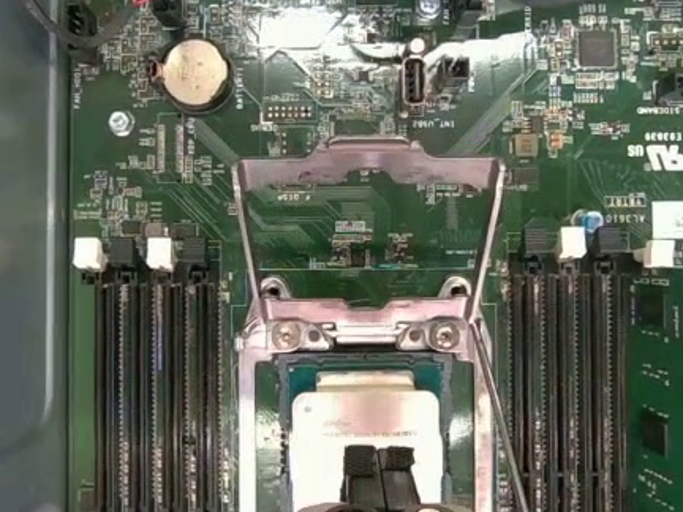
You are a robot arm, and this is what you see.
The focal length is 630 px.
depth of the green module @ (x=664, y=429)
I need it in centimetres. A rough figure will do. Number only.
17
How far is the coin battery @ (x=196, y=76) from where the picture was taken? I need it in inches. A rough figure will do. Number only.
7
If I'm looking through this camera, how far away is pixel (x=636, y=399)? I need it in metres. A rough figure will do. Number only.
0.18
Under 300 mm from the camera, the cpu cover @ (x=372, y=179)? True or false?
true
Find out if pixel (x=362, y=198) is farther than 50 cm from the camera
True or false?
false
